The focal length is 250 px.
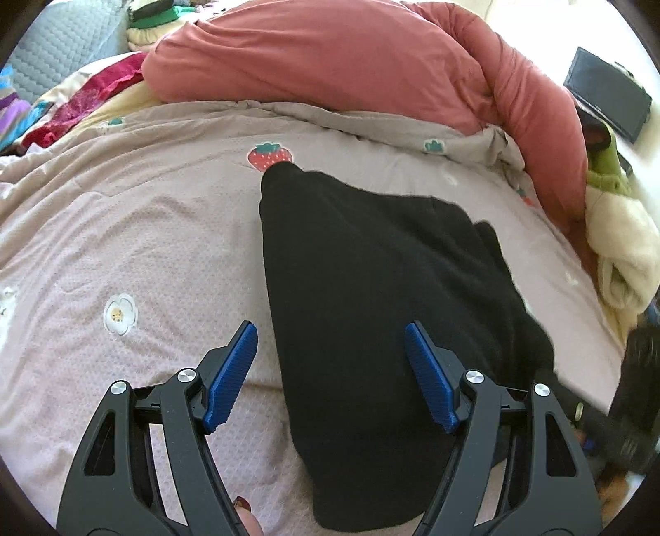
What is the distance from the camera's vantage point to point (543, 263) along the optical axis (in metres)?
0.28

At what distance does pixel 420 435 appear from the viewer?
9.1 cm

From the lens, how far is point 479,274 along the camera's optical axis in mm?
164

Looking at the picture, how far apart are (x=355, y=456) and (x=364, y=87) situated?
43.9cm

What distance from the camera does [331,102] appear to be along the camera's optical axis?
0.35 meters

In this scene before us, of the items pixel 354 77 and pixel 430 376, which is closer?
pixel 430 376

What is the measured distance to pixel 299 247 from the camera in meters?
0.15

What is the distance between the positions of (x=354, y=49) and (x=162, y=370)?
0.45 meters

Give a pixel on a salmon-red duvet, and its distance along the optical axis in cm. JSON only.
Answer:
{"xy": [330, 58], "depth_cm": 29.5}

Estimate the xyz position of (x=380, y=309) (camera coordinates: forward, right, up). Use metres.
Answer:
(0.129, 0.026, -0.024)

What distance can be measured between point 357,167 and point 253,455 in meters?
0.33

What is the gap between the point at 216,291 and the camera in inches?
7.12

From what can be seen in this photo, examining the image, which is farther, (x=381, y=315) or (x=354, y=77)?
(x=354, y=77)

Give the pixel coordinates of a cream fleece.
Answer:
[623, 256]

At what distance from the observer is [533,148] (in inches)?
13.76

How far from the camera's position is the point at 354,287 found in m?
0.14

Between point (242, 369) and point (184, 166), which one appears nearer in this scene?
point (242, 369)

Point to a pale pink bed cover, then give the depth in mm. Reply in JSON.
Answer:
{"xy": [124, 231], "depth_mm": 186}

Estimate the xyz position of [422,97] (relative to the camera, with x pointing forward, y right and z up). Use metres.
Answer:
(0.342, 0.156, 0.281)

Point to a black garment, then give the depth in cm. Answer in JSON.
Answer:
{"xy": [371, 309], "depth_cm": 12.8}

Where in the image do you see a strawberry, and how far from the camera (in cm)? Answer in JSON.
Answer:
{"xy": [270, 156], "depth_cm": 30.1}

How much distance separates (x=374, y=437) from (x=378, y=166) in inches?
12.55
